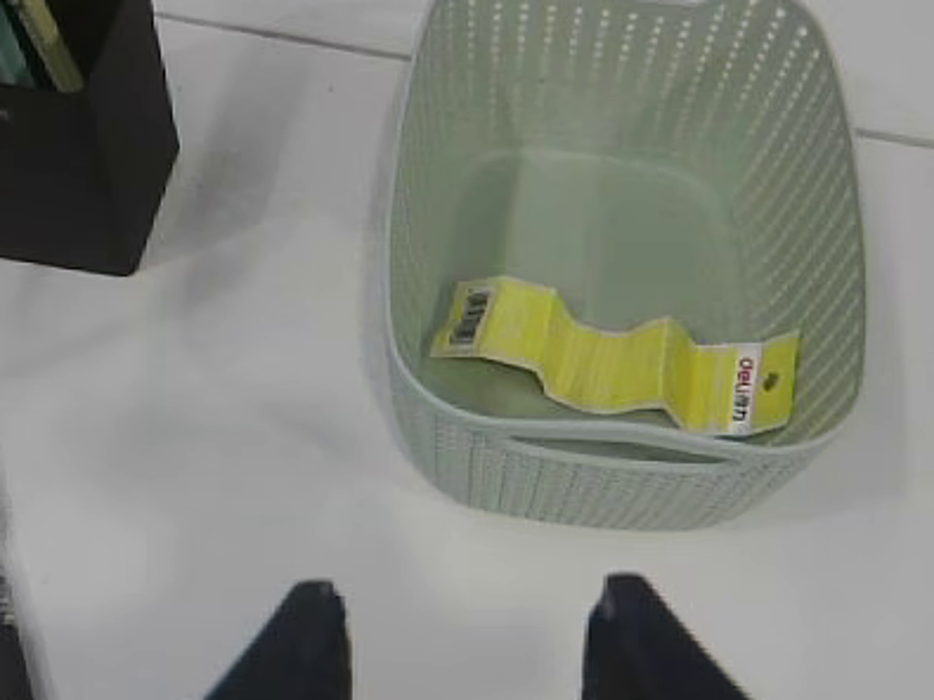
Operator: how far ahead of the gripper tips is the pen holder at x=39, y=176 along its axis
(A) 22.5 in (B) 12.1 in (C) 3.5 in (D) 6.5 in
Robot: B
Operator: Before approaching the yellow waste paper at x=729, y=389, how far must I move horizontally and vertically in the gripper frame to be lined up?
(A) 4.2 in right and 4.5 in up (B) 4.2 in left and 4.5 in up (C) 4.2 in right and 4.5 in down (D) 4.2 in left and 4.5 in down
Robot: C
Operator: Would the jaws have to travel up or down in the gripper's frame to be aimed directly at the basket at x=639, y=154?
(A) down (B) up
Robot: A
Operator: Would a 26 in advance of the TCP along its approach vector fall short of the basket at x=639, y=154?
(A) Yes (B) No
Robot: B
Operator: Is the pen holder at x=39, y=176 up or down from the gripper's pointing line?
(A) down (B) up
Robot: A
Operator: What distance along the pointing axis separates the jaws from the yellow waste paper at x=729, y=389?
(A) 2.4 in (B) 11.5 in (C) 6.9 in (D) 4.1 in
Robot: B
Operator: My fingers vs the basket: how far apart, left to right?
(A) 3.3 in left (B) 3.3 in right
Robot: B
